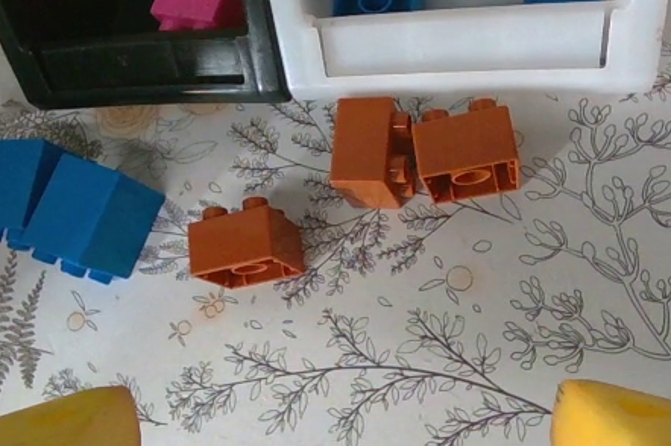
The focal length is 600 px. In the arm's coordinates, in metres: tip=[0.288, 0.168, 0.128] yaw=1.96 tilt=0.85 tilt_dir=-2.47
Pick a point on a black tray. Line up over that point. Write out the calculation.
Black tray: at (138, 70)
Where the gripper would land: (449, 415)
Error right in the picture ≈ -0.103 m
Error up in the picture ≈ 0.128 m
Picture right, in the arm's axes = (cos(yaw), sin(yaw)) = (cos(1.96), sin(1.96)) = (-0.379, 0.925)
Picture up, in the arm's axes = (-sin(yaw), cos(yaw)) = (-0.925, -0.379)
Move = error right * picture right + error up * picture up = -0.103 * (-0.379, 0.925) + 0.128 * (-0.925, -0.379) = (-0.079, -0.144) m
Goal = tip + move = (0.288, 0.168) + (-0.079, -0.144) = (0.209, 0.024) m
Distance to move = sqrt((-0.079)^2 + (-0.144)^2) = 0.164 m
Lined up already (within 0.02 m)? 0.164 >= 0.02, so no
